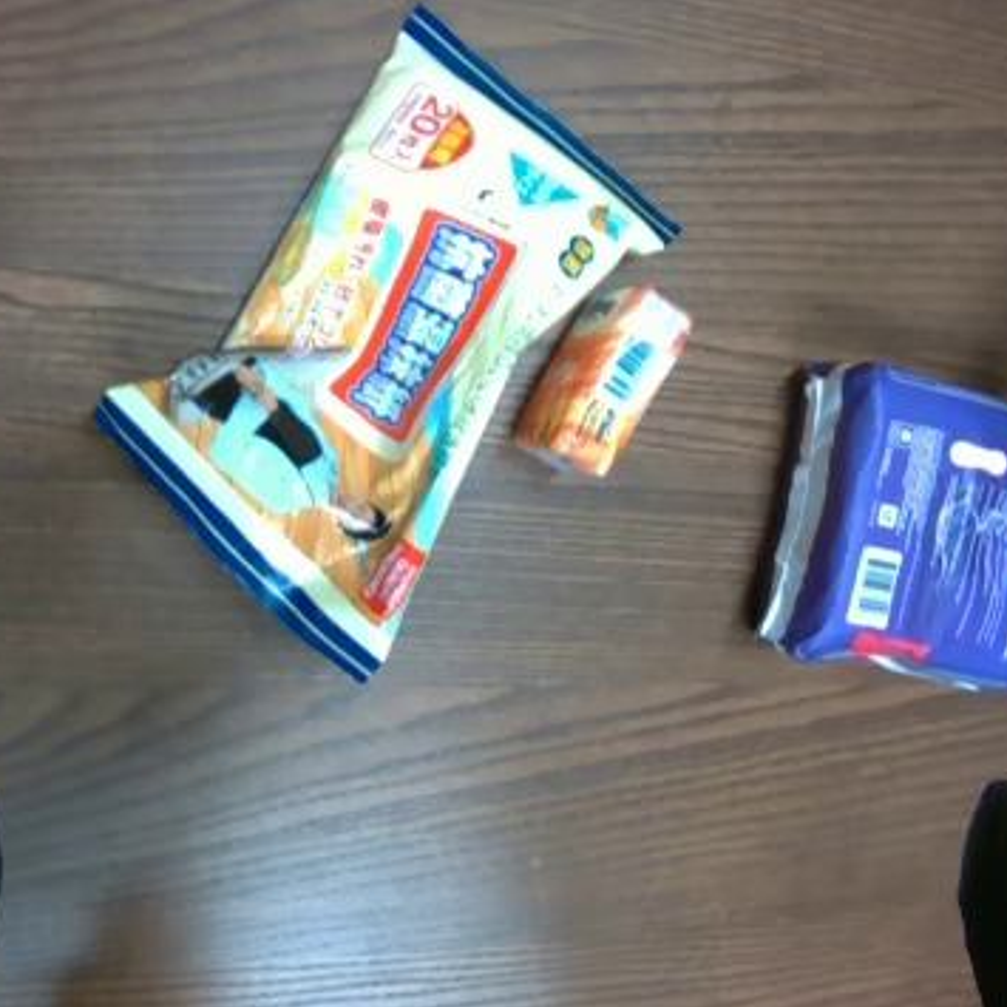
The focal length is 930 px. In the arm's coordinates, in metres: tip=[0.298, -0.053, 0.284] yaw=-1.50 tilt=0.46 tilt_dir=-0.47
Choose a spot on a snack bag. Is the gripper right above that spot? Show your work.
Snack bag: pixel (299, 438)
Going straight down, the gripper lands at: (288, 560)
Offset right in the picture ≈ 0.004 m
Offset up in the picture ≈ 0.044 m
Picture right, in the arm's axes = (cos(yaw), sin(yaw)) = (cos(-1.50), sin(-1.50)) = (0.071, -0.997)
Picture up, in the arm's axes = (-sin(yaw), cos(yaw)) = (0.997, 0.071)
Move = offset right * picture right + offset up * picture up = 0.004 * (0.071, -0.997) + 0.044 * (0.997, 0.071) = (0.044, -0.001) m
New position = tip + move = (0.298, -0.053) + (0.044, -0.001) = (0.342, -0.054) m
Length of the move = sqrt(0.044^2 + (-0.001)^2) = 0.044 m
Lined up (within 0.02 m)? 0.044 >= 0.02, so no
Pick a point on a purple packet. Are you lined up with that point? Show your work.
Purple packet: pixel (934, 494)
Going straight down, the gripper lands at: (288, 560)
Offset right in the picture ≈ 0.268 m
Offset up in the picture ≈ 0.023 m
Picture right, in the arm's axes = (cos(yaw), sin(yaw)) = (cos(-1.50), sin(-1.50)) = (0.071, -0.997)
Picture up, in the arm's axes = (-sin(yaw), cos(yaw)) = (0.997, 0.071)
Move = offset right * picture right + offset up * picture up = 0.268 * (0.071, -0.997) + 0.023 * (0.997, 0.071) = (0.042, -0.266) m
New position = tip + move = (0.298, -0.053) + (0.042, -0.266) = (0.340, -0.319) m
Length of the move = sqrt(0.042^2 + (-0.266)^2) = 0.269 m
Lined up (within 0.02 m)? 0.269 >= 0.02, so no
